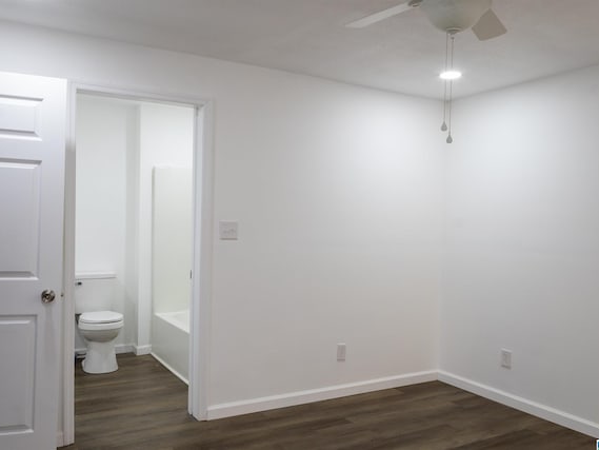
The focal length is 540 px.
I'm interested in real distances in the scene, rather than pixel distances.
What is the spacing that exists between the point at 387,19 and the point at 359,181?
5.24 ft

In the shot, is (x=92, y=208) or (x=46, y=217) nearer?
(x=46, y=217)

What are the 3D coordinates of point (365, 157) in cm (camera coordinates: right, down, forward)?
(52, -53, 421)

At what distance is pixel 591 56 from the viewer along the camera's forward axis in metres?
3.30

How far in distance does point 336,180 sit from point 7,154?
2.23m

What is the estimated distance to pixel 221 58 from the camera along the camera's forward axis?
350 centimetres

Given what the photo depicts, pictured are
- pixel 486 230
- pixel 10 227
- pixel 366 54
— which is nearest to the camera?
pixel 10 227

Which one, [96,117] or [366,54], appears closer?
[366,54]

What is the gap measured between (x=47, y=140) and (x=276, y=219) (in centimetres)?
158

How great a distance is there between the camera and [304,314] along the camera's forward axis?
3920 mm

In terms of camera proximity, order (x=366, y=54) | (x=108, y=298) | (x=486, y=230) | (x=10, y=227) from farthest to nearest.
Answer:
1. (x=108, y=298)
2. (x=486, y=230)
3. (x=366, y=54)
4. (x=10, y=227)

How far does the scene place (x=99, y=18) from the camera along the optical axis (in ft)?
9.18

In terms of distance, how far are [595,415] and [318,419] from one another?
1.77 metres

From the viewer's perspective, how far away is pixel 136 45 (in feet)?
10.6

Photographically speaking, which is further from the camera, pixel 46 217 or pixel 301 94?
pixel 301 94

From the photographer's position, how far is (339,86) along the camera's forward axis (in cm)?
406

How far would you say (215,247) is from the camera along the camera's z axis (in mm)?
3540

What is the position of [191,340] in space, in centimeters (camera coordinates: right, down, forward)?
(-74, 79, 362)

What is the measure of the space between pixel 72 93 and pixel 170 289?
248 cm

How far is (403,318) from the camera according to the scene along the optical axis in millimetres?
4417

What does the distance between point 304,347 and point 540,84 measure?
98.9 inches

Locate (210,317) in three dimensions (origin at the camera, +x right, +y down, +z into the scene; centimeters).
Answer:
(-59, 61, 352)

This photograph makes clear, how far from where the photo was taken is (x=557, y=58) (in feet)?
11.0
